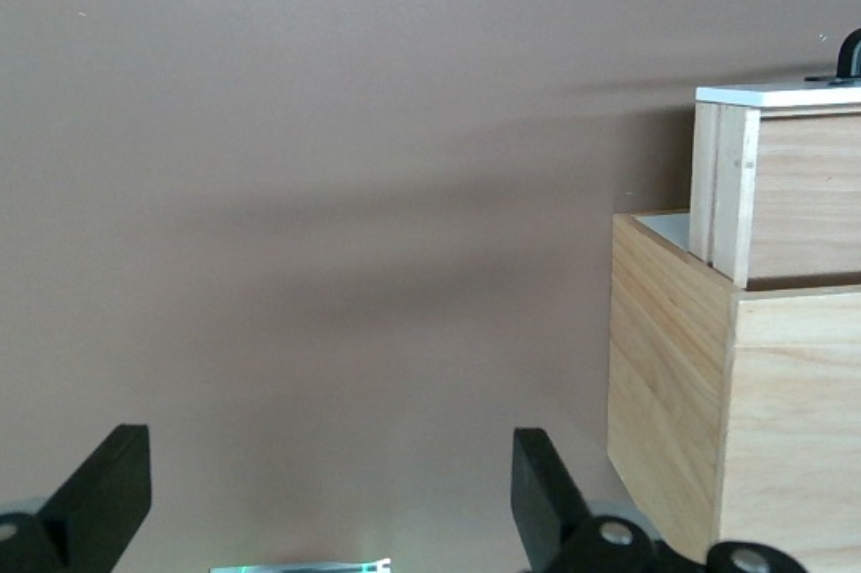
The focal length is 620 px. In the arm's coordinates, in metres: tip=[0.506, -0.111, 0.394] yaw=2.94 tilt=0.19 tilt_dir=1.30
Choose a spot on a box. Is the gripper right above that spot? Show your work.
Box: at (783, 199)
Where the gripper would land: (366, 155)
Error right in the image ≈ 0.289 m
Error up in the image ≈ -0.009 m
Image right, in the arm's axes = (cos(yaw), sin(yaw)) = (cos(2.94), sin(2.94)) = (-0.980, 0.200)
Image up, in the arm's axes = (-sin(yaw), cos(yaw)) = (-0.200, -0.980)
Move = error right × image right + error up × image up = 0.289 × (-0.980, 0.200) + (-0.009) × (-0.200, -0.980) = (-0.281, 0.067) m
New position = tip + move = (0.506, -0.111) + (-0.281, 0.067) = (0.225, -0.044) m
Distance to move = √((-0.281)² + 0.067²) = 0.289 m
Lined up (within 0.02 m)? 0.289 ≥ 0.02, so no
